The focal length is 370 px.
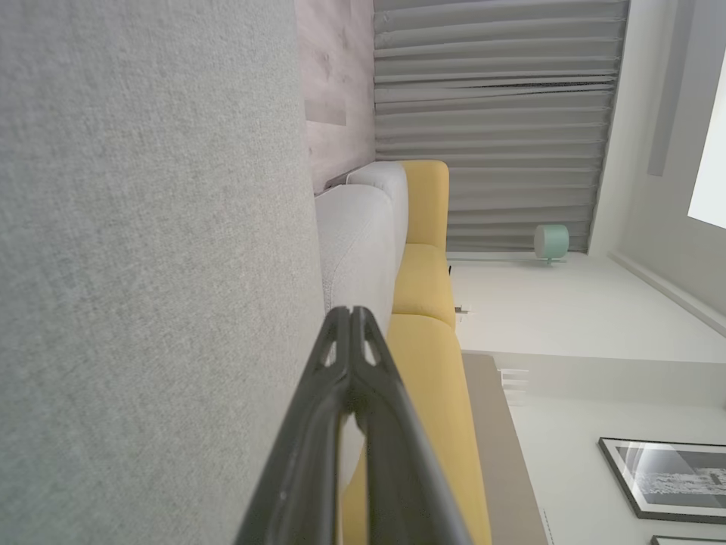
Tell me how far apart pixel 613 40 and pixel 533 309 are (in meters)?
2.34

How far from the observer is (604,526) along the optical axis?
1.32 meters

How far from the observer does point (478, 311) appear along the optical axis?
96.96 inches

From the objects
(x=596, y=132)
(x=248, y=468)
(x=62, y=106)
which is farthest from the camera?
(x=596, y=132)

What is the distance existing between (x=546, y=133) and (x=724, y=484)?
2.78 m

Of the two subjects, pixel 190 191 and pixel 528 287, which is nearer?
pixel 190 191

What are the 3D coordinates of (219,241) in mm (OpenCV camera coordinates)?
(-78, -17, 199)

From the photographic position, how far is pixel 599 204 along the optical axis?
3.36 m

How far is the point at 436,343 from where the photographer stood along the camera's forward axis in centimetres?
151.8

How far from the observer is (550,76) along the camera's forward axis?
10.355 feet

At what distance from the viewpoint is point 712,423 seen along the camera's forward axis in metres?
1.81

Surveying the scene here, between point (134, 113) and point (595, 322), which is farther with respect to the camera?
point (595, 322)

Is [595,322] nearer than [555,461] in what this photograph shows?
No

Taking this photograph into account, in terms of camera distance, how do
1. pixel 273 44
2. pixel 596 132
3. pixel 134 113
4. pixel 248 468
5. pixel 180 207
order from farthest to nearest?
pixel 596 132 > pixel 273 44 > pixel 248 468 > pixel 180 207 > pixel 134 113

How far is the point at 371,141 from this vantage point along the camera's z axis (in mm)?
3230

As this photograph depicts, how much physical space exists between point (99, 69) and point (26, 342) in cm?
9.7

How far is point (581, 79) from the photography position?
3.13 meters

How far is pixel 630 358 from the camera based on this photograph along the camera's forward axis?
6.219ft

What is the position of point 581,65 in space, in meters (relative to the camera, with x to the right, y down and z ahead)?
(1.790, -1.700, 3.100)

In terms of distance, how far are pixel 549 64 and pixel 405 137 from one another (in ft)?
4.23

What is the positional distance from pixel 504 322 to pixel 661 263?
157.3 centimetres

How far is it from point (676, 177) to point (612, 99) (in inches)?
33.99

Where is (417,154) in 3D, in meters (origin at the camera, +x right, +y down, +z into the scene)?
(0.499, -1.097, 3.491)
